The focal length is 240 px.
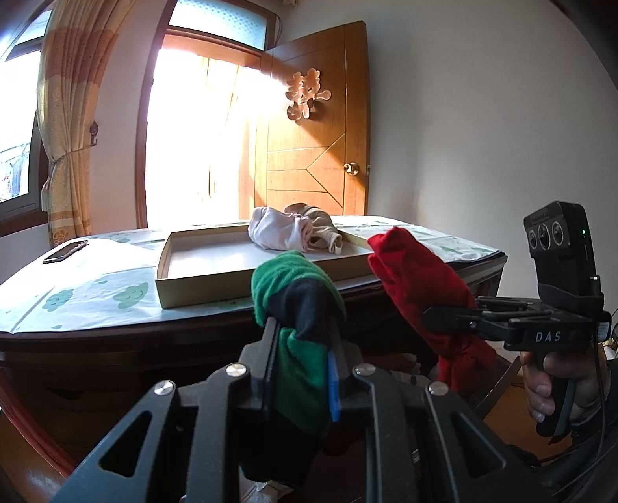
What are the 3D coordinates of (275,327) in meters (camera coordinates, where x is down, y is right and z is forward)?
(0.034, -0.015, 0.104)

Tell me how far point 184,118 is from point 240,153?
5.093 feet

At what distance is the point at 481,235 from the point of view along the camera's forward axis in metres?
0.88

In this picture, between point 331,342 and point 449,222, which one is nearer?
point 331,342

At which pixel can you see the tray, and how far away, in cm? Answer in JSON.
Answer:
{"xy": [198, 285], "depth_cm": 21.0}

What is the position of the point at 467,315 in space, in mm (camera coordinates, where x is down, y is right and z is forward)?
(43, 111, 138)

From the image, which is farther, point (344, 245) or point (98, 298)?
point (344, 245)

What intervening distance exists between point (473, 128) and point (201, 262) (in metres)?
1.17

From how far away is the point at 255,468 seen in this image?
0.07 m

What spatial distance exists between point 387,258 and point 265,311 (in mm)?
92

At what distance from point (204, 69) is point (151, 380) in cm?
345.1

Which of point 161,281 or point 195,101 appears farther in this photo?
point 195,101

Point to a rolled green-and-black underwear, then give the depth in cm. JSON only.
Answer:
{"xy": [296, 297], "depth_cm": 11.0}

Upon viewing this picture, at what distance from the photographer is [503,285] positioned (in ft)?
2.71

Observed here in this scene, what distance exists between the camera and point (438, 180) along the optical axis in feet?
3.20

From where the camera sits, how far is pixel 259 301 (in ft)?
0.39

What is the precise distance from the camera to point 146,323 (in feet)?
0.55

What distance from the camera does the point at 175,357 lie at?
7.22 inches

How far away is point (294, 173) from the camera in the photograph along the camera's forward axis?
52.42 inches
